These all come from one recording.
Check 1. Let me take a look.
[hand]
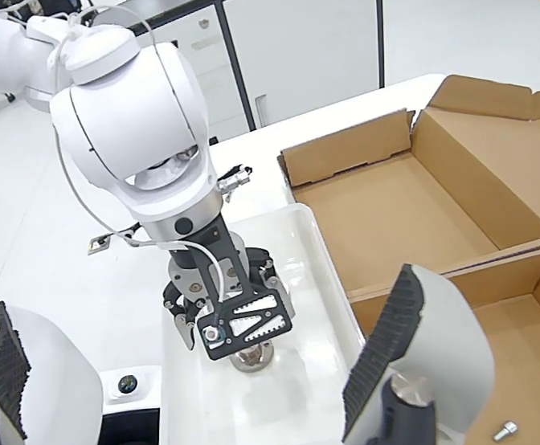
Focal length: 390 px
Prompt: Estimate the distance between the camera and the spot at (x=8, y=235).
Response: 229.1 centimeters, roughly.

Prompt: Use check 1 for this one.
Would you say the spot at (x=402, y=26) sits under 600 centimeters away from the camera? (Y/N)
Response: Y

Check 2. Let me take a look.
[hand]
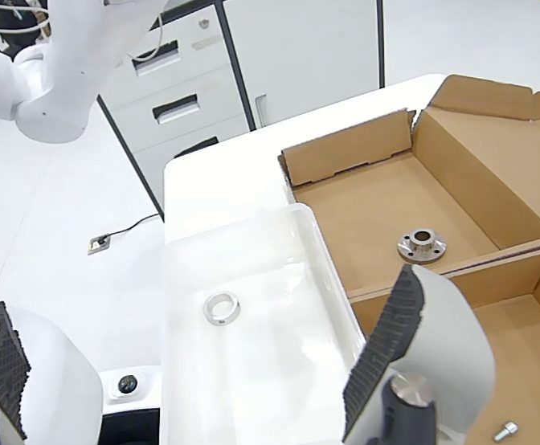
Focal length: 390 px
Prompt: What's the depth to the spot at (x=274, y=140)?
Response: It's 81.1 centimeters away.

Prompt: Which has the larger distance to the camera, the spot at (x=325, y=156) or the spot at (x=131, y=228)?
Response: It's the spot at (x=131, y=228).

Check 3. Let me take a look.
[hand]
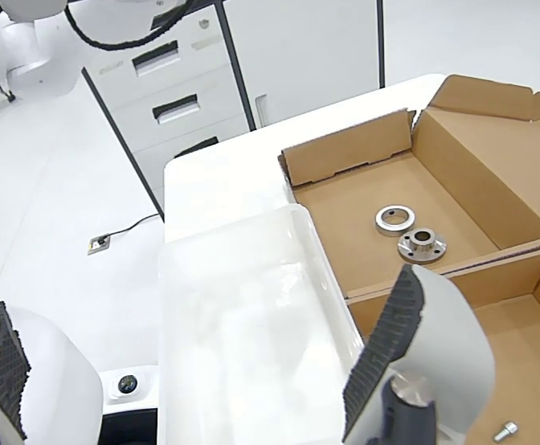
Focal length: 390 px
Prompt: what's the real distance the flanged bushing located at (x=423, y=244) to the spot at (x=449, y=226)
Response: I get 6.7 centimeters.

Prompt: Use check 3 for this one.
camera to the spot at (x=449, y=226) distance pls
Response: Estimated at 54.9 centimeters.

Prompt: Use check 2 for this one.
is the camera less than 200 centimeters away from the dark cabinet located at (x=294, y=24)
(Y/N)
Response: Y

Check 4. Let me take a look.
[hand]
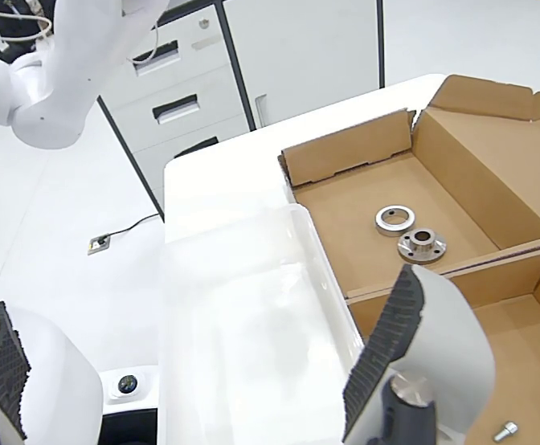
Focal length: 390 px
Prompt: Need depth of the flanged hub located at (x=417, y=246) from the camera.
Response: It's roughly 51.3 centimeters from the lens.

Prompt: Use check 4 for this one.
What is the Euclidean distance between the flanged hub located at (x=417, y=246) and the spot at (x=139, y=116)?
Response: roughly 81.4 centimeters

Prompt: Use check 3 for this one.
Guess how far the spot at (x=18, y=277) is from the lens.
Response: 193.9 centimeters from the camera.

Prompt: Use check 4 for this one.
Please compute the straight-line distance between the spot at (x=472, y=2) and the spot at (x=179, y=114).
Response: About 273.1 centimeters apart.

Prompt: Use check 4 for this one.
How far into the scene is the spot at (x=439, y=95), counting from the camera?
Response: Close to 65.9 centimeters.

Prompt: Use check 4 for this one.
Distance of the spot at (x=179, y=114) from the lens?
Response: 106.0 centimeters, roughly.

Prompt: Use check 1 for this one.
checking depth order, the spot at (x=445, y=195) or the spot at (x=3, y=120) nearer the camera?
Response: The spot at (x=445, y=195) is closer to the camera.

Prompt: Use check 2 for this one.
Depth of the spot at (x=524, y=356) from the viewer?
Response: The spot at (x=524, y=356) sits about 39.7 centimeters away.

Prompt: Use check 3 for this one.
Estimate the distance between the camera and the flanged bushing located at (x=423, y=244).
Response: I'd say 50.8 centimeters.

